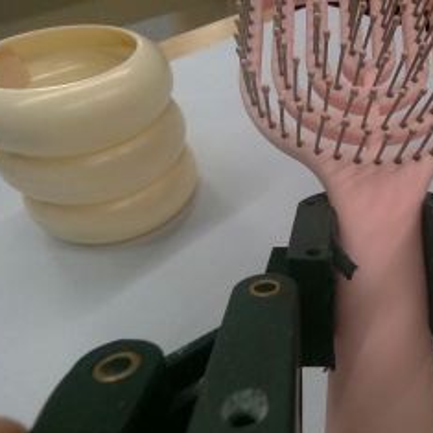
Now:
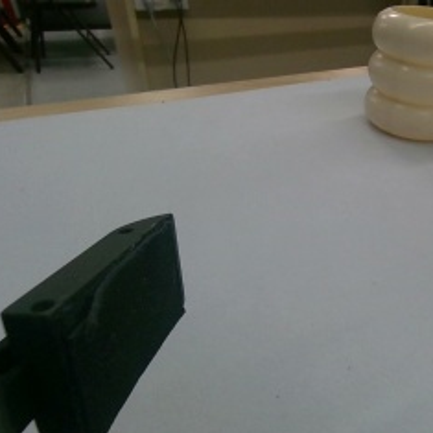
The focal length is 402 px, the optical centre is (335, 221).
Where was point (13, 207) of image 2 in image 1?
out of view
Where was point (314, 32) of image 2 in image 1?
out of view
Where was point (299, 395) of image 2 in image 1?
out of view
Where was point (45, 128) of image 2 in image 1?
out of view
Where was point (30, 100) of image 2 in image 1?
out of view
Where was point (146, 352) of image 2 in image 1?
on the gripper
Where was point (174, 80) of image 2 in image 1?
out of view
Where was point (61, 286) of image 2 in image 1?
on the gripper
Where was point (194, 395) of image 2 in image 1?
out of view
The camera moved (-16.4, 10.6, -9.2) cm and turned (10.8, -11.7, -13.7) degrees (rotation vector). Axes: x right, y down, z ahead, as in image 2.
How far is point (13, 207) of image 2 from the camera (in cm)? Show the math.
Match in image 1: out of view, so can't triangulate
Depth ≈ 23.8 cm
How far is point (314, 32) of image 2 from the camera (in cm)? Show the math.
Match in image 1: out of view, so can't triangulate
Depth ≈ 163.9 cm
